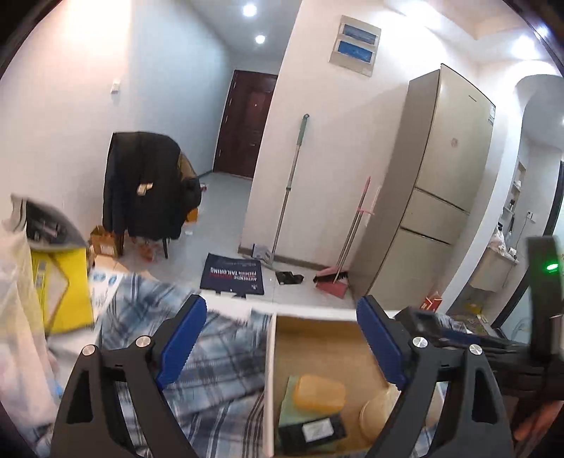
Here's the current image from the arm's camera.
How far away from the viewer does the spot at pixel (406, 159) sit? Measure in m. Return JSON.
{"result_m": 1.133}
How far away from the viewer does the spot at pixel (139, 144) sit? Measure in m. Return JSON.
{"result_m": 0.945}
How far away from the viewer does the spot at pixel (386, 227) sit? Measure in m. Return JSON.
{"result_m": 1.276}
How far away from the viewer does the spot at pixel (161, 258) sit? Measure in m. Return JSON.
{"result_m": 1.444}
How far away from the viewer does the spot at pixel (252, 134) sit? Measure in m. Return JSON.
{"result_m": 3.684}
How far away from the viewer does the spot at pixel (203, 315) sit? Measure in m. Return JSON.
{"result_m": 0.105}
